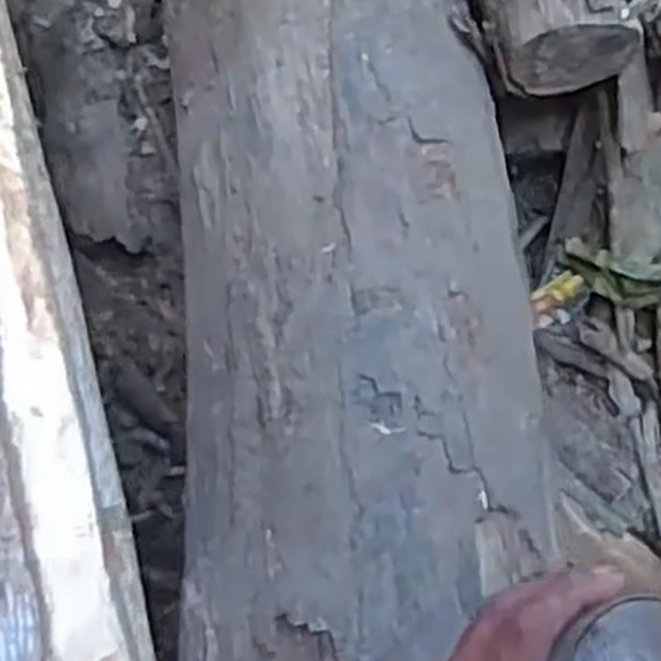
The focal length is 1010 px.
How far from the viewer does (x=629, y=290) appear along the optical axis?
48.12 inches

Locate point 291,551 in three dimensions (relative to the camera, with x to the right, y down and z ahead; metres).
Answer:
(-0.026, 0.171, 0.855)

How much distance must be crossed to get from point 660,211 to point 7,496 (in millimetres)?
787

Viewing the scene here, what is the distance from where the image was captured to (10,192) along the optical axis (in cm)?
90.1

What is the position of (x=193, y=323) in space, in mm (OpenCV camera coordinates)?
(-129, -11, 1028)

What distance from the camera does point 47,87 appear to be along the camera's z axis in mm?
1284

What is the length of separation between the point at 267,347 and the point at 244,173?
177 mm

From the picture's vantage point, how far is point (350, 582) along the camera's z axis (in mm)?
826

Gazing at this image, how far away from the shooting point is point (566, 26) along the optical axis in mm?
980

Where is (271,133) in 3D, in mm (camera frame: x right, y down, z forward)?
(-55, -188, 962)

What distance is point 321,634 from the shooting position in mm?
828

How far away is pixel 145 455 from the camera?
130.0 cm

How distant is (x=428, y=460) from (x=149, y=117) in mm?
631

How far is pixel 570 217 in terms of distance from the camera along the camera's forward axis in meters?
1.274

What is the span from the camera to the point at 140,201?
1.265 metres
